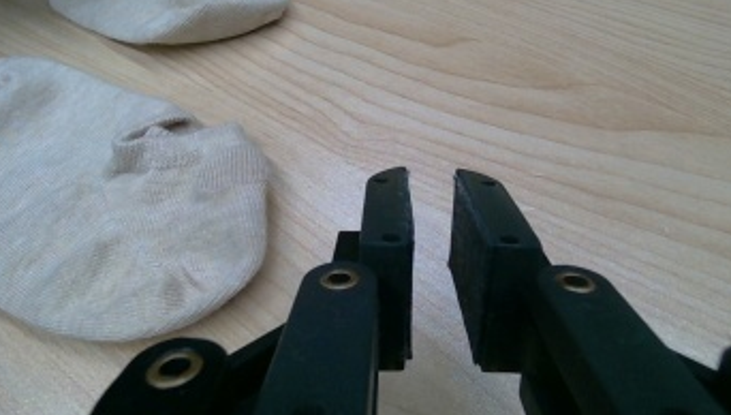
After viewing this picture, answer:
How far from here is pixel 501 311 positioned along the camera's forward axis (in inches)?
3.03

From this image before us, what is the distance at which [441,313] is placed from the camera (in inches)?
5.09

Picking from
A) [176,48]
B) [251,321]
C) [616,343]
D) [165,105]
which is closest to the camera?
[616,343]

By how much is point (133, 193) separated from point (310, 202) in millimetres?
61

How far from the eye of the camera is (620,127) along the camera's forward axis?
0.16 m

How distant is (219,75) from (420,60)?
0.08m

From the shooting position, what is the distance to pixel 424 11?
0.683 feet

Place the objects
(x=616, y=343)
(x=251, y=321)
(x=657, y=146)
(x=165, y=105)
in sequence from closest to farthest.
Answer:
(x=616, y=343), (x=251, y=321), (x=657, y=146), (x=165, y=105)

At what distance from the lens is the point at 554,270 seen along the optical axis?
73mm

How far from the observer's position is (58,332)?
0.445ft

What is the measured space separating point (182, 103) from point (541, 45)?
14.9 centimetres

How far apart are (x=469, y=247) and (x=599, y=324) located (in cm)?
3.0

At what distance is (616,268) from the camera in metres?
0.13

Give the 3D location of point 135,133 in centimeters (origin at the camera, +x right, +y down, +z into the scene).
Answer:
(-8.0, -2.6, 16.6)

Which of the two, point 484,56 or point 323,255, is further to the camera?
point 484,56

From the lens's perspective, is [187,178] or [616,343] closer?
[616,343]

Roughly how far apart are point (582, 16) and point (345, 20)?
107 millimetres

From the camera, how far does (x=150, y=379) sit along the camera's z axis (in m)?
0.06

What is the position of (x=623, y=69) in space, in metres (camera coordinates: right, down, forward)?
(0.103, -0.055, 0.178)

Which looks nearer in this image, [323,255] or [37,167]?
[323,255]

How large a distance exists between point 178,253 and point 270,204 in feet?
0.10

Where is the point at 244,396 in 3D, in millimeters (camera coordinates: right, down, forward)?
(-16, 25, 64)

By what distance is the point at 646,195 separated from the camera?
0.475 ft
